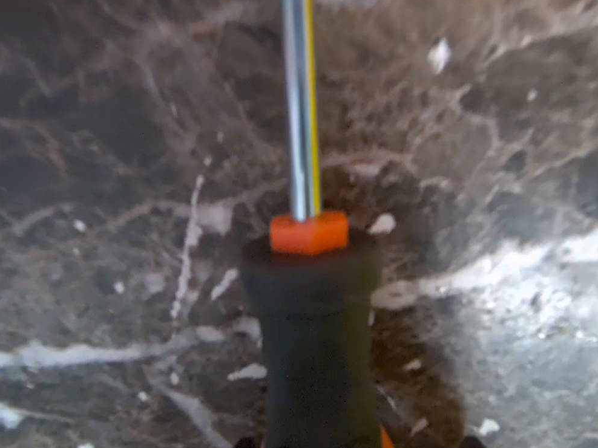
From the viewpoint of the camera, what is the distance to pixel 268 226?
83mm

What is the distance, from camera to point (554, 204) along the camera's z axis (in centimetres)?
7.3

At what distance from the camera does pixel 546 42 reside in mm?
66

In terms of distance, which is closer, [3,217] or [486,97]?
[486,97]

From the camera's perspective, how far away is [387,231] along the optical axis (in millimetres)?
80

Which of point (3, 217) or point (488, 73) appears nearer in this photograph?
point (488, 73)

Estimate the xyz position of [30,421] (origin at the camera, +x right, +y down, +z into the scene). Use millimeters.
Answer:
(-62, 43, 106)

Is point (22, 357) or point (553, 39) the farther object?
point (22, 357)

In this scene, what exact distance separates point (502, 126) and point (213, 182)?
0.056 meters

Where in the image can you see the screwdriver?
[321, 366]

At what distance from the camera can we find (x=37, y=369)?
10.1cm

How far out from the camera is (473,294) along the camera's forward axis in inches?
3.17

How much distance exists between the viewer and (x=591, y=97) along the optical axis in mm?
67

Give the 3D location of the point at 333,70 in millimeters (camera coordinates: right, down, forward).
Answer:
(7, -26, 74)

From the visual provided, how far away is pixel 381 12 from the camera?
7.0 cm

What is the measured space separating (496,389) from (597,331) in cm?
2.5

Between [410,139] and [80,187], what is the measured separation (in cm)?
6.5

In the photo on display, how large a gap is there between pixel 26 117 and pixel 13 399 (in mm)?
62
